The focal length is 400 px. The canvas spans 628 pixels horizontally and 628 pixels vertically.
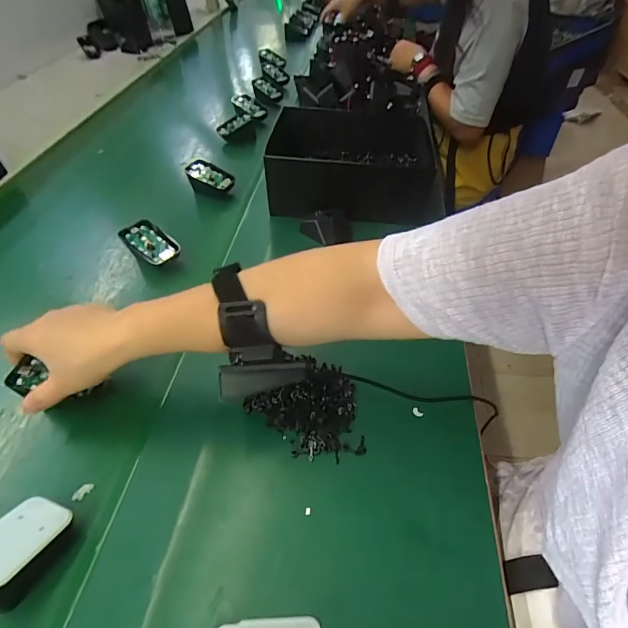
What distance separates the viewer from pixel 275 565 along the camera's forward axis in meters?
0.276

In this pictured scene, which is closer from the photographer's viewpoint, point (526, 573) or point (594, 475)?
point (594, 475)

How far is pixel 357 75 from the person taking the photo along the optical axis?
0.760 meters

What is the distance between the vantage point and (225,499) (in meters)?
0.309

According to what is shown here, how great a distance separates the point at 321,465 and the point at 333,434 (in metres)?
0.030

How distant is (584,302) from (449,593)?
21.5 cm

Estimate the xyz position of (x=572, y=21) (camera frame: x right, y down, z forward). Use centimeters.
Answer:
(81.0, -90.5, 123.9)

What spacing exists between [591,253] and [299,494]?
10.40 inches

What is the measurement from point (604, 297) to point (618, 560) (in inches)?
5.16

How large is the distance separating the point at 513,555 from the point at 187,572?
0.813 feet

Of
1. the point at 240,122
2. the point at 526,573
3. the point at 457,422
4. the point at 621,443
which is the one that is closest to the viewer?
the point at 621,443

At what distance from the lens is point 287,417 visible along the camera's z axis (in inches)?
14.25

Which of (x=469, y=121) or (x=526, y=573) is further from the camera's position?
(x=469, y=121)

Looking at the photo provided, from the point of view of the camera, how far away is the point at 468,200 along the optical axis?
3.538 ft

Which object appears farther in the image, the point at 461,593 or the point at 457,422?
the point at 457,422

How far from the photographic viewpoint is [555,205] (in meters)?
0.210

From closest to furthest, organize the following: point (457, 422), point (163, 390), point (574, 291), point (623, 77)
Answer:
point (574, 291) < point (457, 422) < point (163, 390) < point (623, 77)

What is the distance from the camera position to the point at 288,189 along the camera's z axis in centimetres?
55.9

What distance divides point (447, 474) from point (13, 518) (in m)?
0.327

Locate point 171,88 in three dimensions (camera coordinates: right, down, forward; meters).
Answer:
(-0.374, -0.603, 1.177)

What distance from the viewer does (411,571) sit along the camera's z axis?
269mm

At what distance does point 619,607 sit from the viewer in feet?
0.541

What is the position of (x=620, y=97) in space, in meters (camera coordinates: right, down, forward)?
(1.570, -1.101, 1.975)
